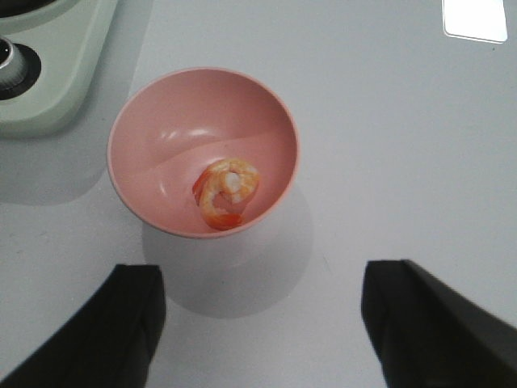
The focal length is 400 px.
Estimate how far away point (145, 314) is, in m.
0.088
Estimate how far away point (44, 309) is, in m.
0.294
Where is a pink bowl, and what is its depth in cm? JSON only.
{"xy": [195, 117], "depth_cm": 33.1}
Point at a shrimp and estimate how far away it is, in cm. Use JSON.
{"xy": [232, 178], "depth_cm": 30.6}
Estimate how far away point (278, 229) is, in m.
0.324
